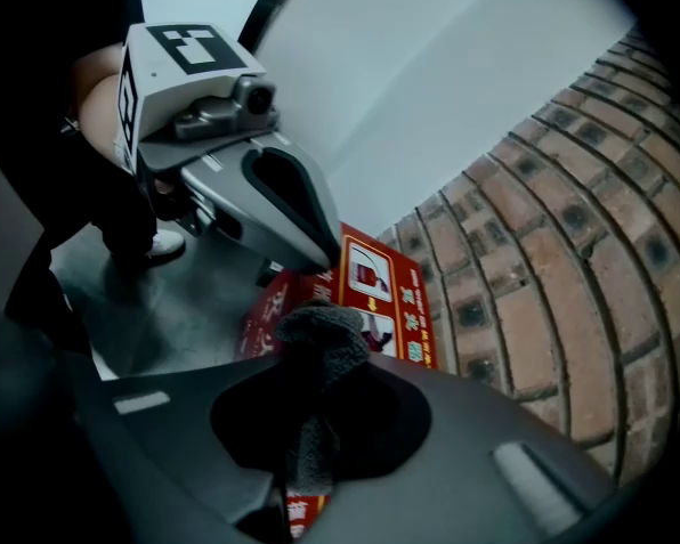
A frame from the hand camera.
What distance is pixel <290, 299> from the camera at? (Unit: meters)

0.134m

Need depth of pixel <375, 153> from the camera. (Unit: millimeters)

298mm

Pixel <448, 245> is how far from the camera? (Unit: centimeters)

25.8cm

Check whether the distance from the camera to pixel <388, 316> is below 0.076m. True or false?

false

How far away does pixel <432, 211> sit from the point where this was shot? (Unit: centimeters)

30.8cm

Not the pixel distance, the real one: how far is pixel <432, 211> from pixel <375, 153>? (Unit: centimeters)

16.1cm

